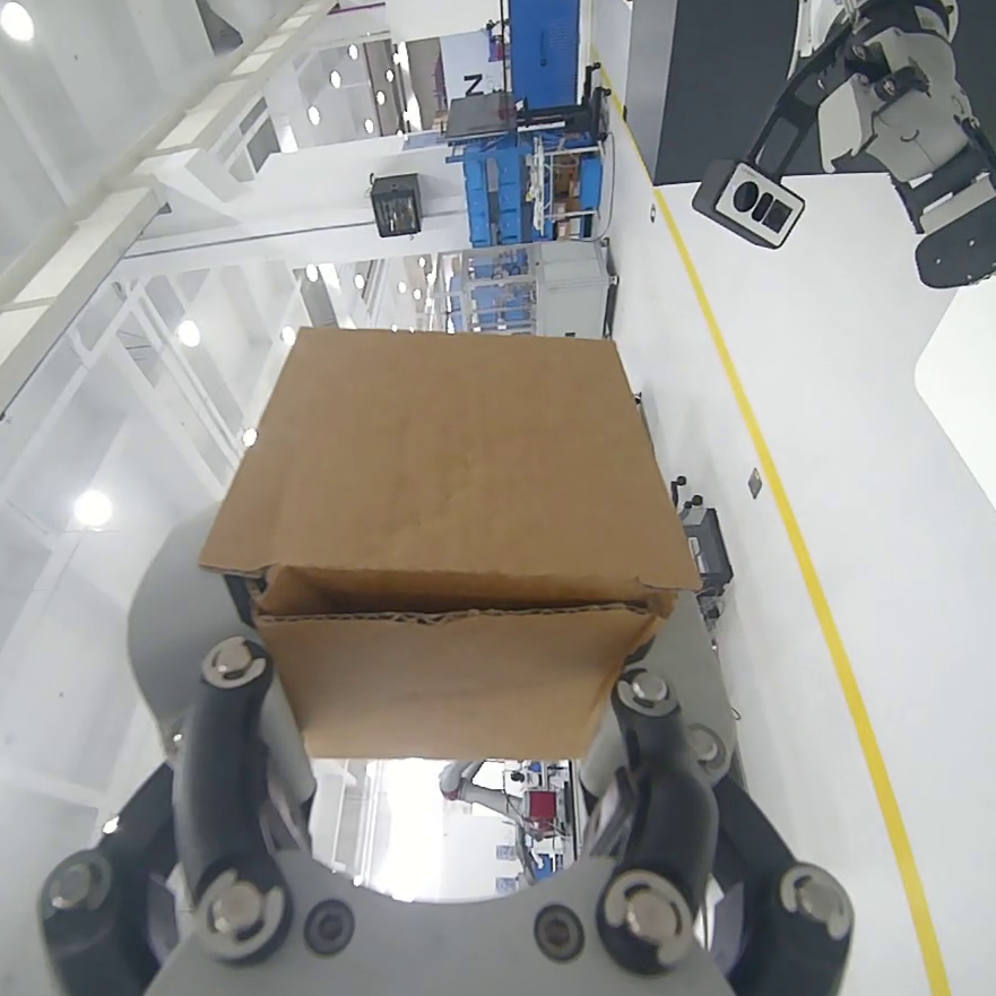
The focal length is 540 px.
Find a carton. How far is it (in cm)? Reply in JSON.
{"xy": [445, 482], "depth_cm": 10.6}
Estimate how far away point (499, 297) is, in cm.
612.0
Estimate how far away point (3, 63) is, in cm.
460.3
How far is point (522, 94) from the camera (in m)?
5.708
